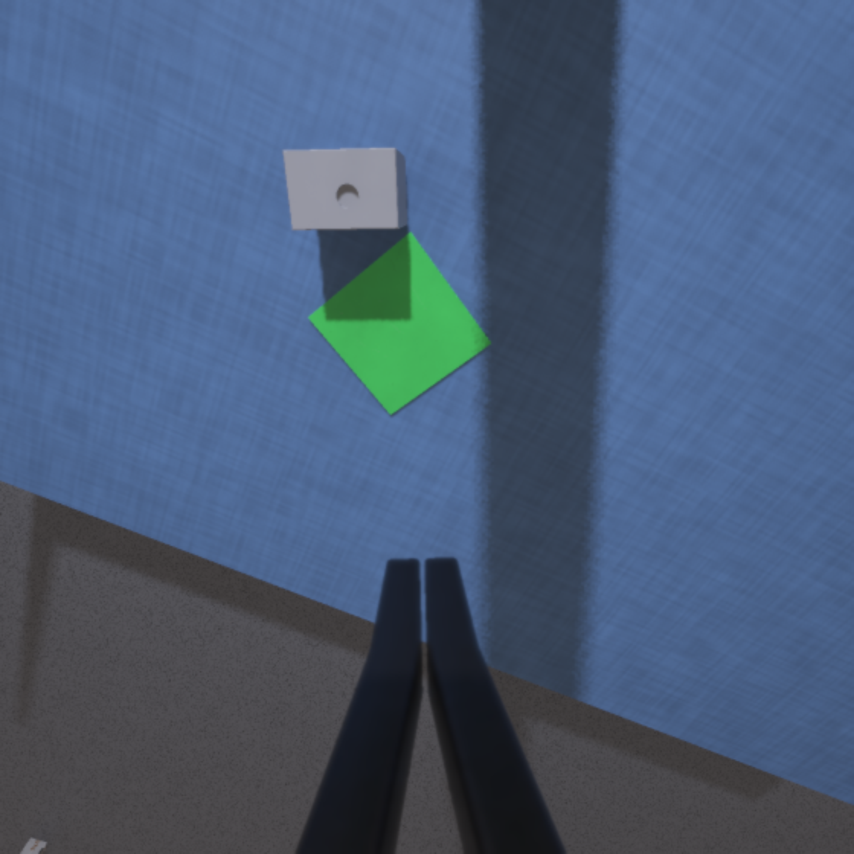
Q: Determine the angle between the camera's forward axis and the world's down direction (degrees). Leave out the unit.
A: 24
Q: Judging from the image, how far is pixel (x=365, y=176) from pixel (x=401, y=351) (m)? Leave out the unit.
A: 0.13
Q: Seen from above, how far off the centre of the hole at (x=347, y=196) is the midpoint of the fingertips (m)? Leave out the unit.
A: 0.10
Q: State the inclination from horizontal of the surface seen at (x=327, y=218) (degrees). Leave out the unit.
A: 0
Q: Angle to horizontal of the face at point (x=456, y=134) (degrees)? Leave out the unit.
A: 0
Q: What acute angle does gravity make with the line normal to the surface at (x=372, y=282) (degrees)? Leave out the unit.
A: 0
